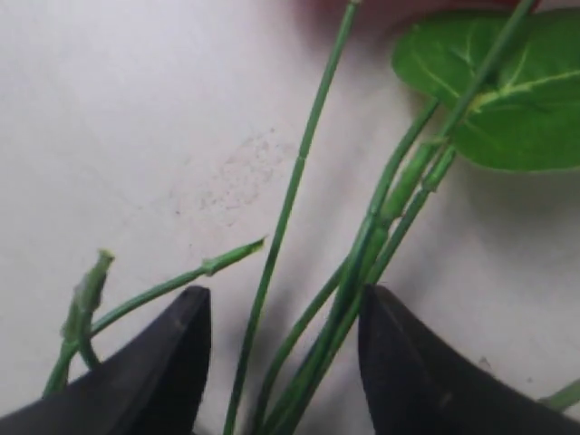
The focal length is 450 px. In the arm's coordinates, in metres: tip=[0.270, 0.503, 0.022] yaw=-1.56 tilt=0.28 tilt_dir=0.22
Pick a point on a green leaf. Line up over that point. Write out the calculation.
Green leaf: pixel (494, 91)
Spot straight below the gripper: (290, 287)
Error right in the picture ≈ 0.049 m
Error up in the picture ≈ 0.059 m
Picture right, in the arm's axes = (cos(yaw), sin(yaw)) = (cos(-1.56), sin(-1.56)) = (0.011, -1.000)
Picture up, in the arm's axes = (-sin(yaw), cos(yaw)) = (1.000, 0.011)
Move = error right * picture right + error up * picture up = 0.049 * (0.011, -1.000) + 0.059 * (1.000, 0.011) = (0.060, -0.048) m
New position = tip + move = (0.270, 0.503) + (0.060, -0.048) = (0.330, 0.455) m
Distance to move = sqrt(0.060^2 + (-0.048)^2) = 0.077 m
Lined up to begin with (within 0.02 m)? 0.077 >= 0.02, so no
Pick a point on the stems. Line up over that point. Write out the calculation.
Stems: pixel (363, 262)
Spot straight below the gripper: (290, 287)
Error right in the picture ≈ 0.022 m
Error up in the picture ≈ 0.010 m
Picture right, in the arm's axes = (cos(yaw), sin(yaw)) = (cos(-1.56), sin(-1.56)) = (0.011, -1.000)
Picture up, in the arm's axes = (-sin(yaw), cos(yaw)) = (1.000, 0.011)
Move = error right * picture right + error up * picture up = 0.022 * (0.011, -1.000) + 0.010 * (1.000, 0.011) = (0.010, -0.022) m
New position = tip + move = (0.270, 0.503) + (0.010, -0.022) = (0.280, 0.481) m
Distance to move = sqrt(0.010^2 + (-0.022)^2) = 0.024 m
Lined up to begin with (within 0.02 m)? 0.024 >= 0.02, so no
